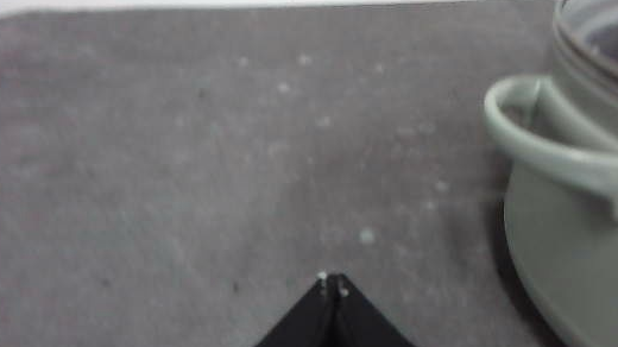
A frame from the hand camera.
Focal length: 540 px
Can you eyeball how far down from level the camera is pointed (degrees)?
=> 34 degrees.
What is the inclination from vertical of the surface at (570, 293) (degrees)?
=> 1 degree.
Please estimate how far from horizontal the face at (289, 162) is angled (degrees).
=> 0 degrees.
